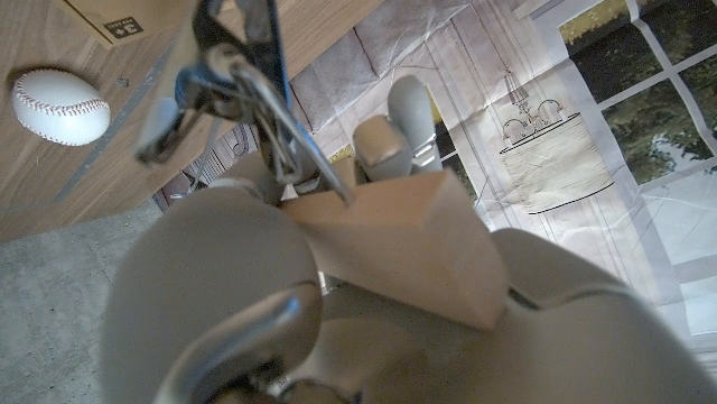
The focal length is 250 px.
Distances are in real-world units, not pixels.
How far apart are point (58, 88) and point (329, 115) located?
39.9 centimetres

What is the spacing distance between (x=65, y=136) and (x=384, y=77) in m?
0.463

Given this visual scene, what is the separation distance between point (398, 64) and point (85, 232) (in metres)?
0.960

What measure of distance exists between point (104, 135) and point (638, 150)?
2.708ft

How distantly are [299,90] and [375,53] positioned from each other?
0.627ft

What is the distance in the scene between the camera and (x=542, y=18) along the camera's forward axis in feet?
1.248

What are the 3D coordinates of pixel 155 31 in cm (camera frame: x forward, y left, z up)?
(21.2, 16.8, 13.8)

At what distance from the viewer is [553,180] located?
394 mm

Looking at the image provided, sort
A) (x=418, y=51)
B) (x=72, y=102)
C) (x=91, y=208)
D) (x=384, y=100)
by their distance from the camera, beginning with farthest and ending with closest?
(x=91, y=208) > (x=384, y=100) > (x=418, y=51) > (x=72, y=102)

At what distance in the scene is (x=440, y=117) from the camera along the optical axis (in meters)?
0.451

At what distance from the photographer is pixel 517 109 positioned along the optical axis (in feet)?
1.316

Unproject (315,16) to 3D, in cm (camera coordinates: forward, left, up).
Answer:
(41.1, 6.2, 29.0)

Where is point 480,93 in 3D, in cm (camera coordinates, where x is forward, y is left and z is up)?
(41.9, -21.3, 17.7)

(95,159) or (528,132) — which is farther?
(95,159)

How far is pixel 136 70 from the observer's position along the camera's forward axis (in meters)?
0.329

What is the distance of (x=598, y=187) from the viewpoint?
1.230ft

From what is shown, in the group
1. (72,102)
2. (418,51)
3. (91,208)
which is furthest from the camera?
(91,208)

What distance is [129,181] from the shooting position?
629 millimetres

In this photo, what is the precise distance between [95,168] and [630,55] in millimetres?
930

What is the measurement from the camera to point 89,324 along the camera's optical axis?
67.6 centimetres

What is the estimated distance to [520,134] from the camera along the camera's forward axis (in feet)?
1.323

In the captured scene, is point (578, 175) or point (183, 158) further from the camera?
point (183, 158)

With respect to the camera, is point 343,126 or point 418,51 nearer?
point 418,51
